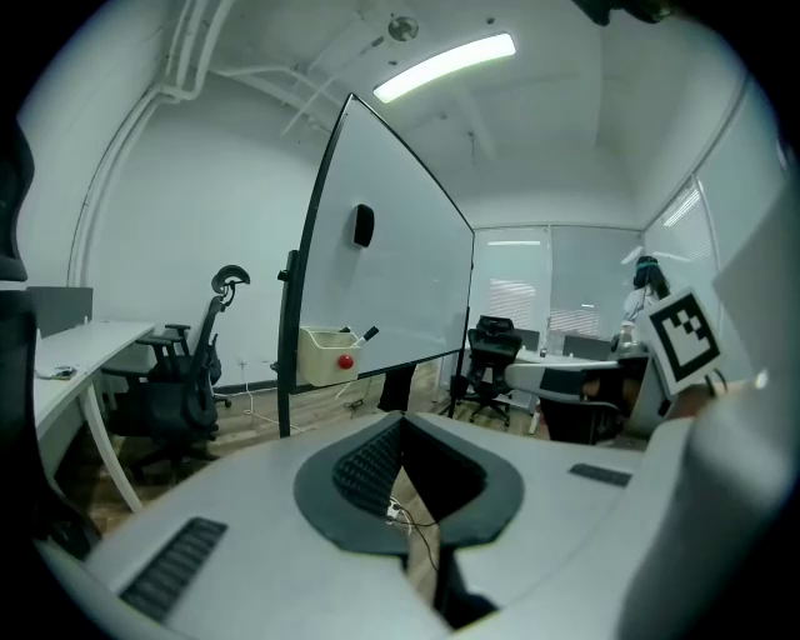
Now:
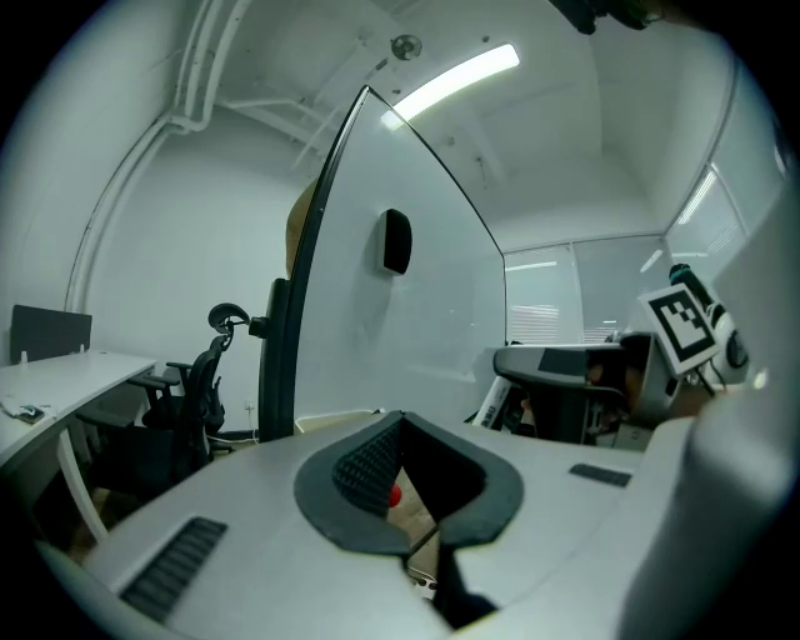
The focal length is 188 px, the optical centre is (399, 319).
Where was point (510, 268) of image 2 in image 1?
[490, 243]
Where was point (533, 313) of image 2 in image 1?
[505, 287]
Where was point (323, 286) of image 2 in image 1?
[317, 254]
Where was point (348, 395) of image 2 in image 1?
[329, 318]
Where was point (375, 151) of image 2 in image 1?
[354, 158]
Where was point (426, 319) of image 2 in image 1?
[385, 278]
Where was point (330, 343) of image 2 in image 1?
[321, 286]
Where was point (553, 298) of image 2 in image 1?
[525, 275]
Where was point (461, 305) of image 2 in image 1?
[418, 271]
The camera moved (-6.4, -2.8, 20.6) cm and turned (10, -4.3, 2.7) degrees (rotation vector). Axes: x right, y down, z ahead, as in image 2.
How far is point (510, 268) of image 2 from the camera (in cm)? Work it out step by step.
In image 1: (490, 243)
Lens distortion: too large to triangulate
Depth by eye: about 225.4 cm
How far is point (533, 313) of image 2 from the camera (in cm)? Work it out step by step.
In image 1: (505, 287)
Lens distortion: too large to triangulate
Depth by eye: about 198.9 cm
